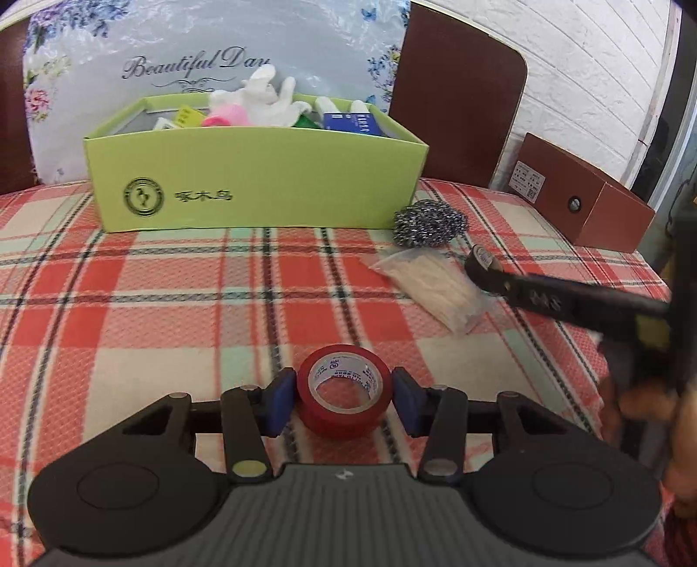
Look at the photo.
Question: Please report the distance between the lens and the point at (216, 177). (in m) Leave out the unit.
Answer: 0.22

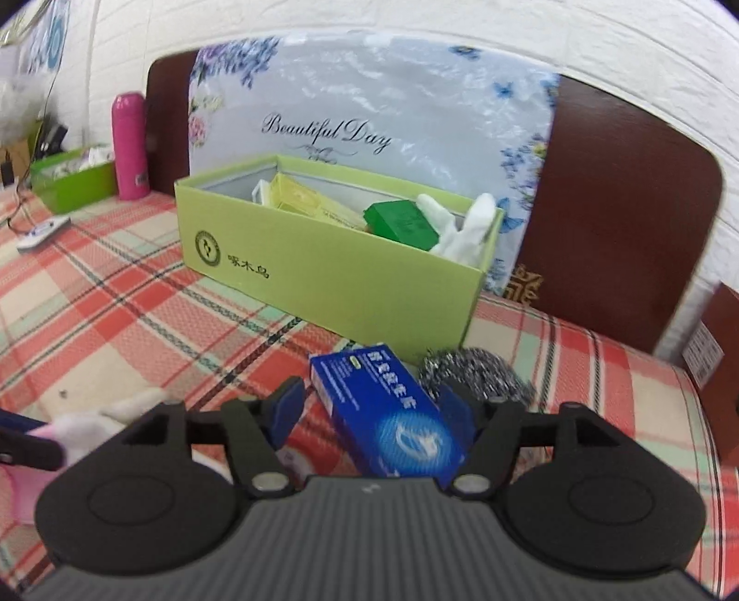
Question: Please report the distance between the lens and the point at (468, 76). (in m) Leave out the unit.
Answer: 0.27

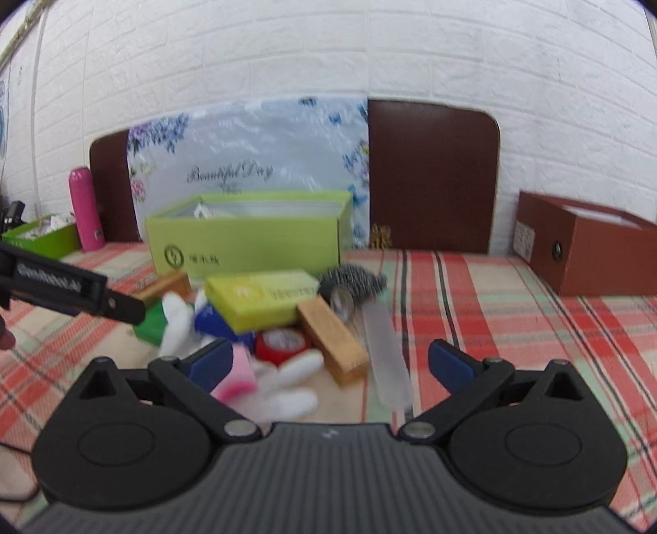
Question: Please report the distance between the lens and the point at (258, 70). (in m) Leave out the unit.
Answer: 0.44

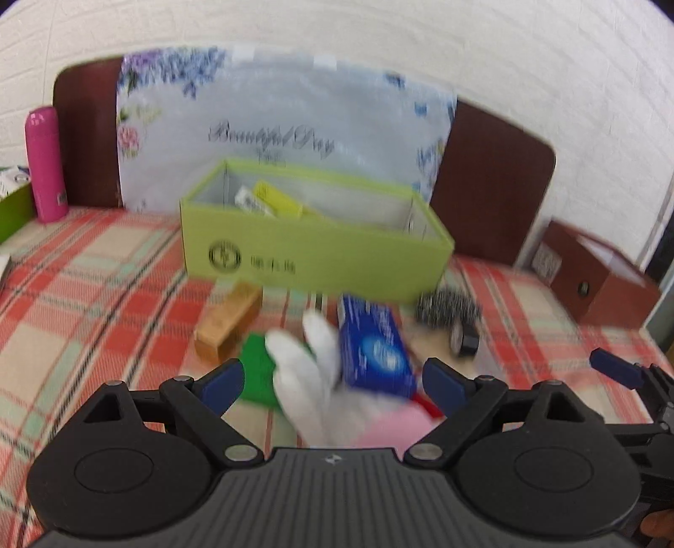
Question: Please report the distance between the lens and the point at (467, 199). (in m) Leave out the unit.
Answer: 0.44

